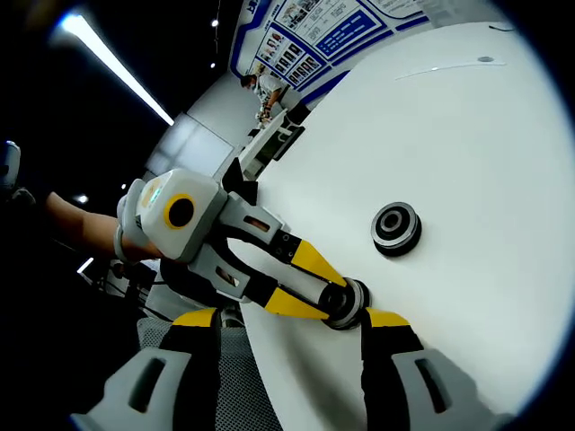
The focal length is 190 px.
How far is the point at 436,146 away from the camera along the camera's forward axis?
14.8 centimetres

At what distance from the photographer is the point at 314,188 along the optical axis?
309mm

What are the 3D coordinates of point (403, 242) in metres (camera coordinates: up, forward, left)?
(-0.015, 0.121, -0.082)

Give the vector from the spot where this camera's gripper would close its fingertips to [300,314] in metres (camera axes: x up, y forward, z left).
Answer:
(-0.005, 0.002, -0.003)

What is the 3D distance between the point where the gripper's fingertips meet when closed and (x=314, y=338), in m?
0.052

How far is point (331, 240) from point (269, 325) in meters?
0.126

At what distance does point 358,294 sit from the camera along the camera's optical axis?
125 millimetres

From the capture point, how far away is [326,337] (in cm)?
14.1

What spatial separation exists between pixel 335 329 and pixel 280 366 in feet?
0.271

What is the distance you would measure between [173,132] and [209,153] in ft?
3.386

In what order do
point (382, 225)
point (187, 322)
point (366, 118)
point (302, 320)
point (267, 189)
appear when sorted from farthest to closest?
point (267, 189) → point (366, 118) → point (302, 320) → point (382, 225) → point (187, 322)

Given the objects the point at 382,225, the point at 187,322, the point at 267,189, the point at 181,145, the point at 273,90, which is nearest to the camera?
the point at 187,322

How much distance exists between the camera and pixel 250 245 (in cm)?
38.5

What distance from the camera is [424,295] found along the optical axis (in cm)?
10.0

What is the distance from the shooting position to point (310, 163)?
0.380 meters

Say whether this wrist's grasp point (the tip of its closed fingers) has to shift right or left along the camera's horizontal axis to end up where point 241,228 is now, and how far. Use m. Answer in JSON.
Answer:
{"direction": "left", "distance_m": 0.046}

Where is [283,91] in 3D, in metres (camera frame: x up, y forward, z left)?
(1.525, 1.819, 0.089)

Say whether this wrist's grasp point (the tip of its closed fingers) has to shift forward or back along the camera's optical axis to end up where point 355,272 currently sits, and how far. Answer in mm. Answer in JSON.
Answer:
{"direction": "forward", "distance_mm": 34}

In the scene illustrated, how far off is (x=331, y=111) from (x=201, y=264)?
0.544 m

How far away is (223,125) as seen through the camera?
3.622 meters

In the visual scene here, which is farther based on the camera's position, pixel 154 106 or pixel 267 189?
pixel 154 106

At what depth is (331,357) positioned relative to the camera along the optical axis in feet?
0.405

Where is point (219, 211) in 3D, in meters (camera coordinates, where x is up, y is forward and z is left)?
(0.010, 0.165, 0.065)

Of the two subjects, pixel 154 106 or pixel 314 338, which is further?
pixel 154 106

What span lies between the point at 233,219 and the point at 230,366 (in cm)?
19.5

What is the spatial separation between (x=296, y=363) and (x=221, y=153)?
4.310m

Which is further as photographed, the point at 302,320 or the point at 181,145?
the point at 181,145
